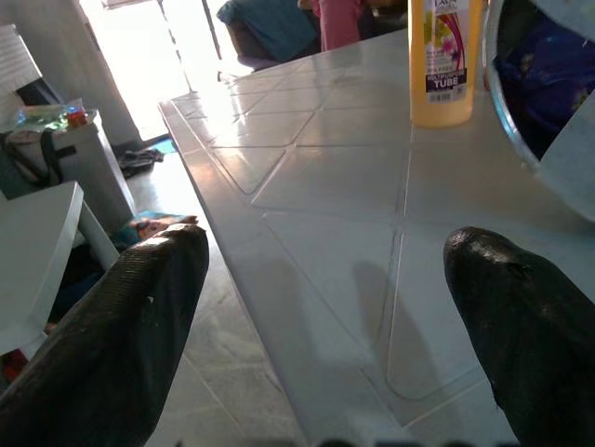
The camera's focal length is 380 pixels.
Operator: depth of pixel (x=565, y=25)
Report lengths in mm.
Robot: 167
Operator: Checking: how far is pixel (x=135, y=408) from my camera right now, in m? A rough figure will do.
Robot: 0.06
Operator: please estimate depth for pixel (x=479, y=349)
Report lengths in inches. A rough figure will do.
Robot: 3
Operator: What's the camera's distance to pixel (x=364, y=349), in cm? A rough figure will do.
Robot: 15
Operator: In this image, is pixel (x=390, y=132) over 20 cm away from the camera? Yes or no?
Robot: Yes
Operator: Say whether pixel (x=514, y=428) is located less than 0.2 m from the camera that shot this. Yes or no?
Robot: Yes
